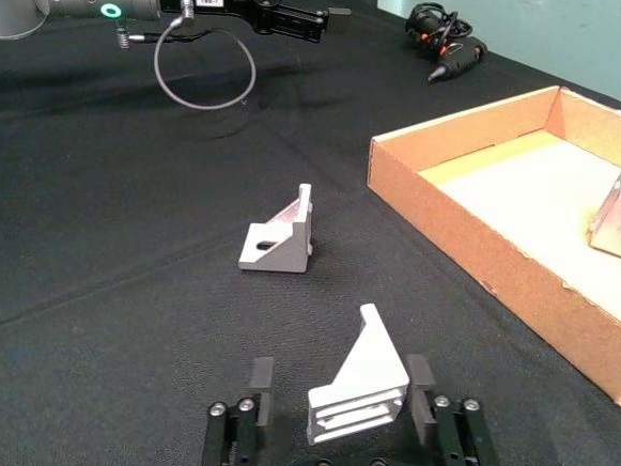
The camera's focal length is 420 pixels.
Question: Which is at less depth: the point at (130,296) or the point at (413,28)?
Answer: point at (130,296)

Question: When you look at this picture and think about how far things are from the camera, which would you say is nearer, the point at (93,138) or the point at (338,98)?
Answer: point at (93,138)

Question: I'd like to know how much farther the point at (92,138) is than the point at (367,203) from where the camera is. (Unit: inches) Leave out the unit.
Answer: 2.5

Question: What's the distance from my viewpoint to the point at (383,20)? (Unit: inches) Leave out the unit.
Answer: 25.5

Question: Tell me the distance between the point at (413,28) and the point at (92,138). (Unit: inches) Leave out the unit.
Answer: 15.8

Question: need distance the point at (93,138) to the point at (130,296)
(Unit: inches) Leave out the unit.
Answer: 7.8

Question: Can you estimate how far the point at (367,203) is from the point at (338,98)? (Unit: inches) Leave out the unit.
Answer: 7.0

